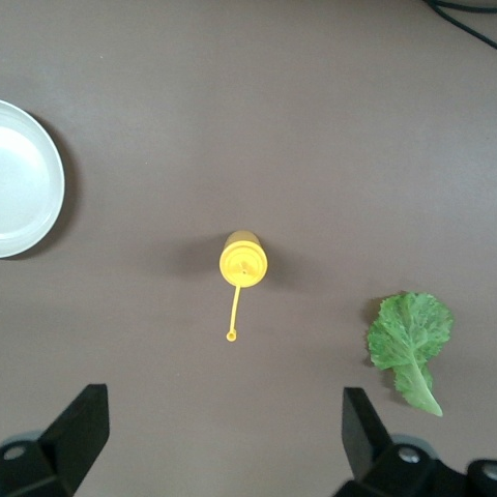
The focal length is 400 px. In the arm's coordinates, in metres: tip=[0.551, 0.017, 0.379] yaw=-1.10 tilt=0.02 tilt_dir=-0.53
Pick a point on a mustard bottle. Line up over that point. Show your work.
Mustard bottle: at (243, 260)
Where the gripper would land: (238, 285)
Offset right in the image ≈ 0.005 m
Offset up in the image ≈ 0.025 m
Image right, in the arm's axes = (cos(yaw), sin(yaw)) = (cos(-1.10), sin(-1.10)) = (0.454, -0.891)
Image up, in the arm's axes = (-sin(yaw), cos(yaw)) = (0.891, 0.454)
Move = offset right * image right + offset up * image up = 0.005 * (0.454, -0.891) + 0.025 * (0.891, 0.454) = (0.025, 0.007) m
Target = tip + move = (0.551, 0.017) + (0.025, 0.007) = (0.576, 0.024) m
Distance to move = sqrt(0.025^2 + 0.007^2) = 0.026 m
Already lined up (within 0.02 m)? 0.026 >= 0.02, so no
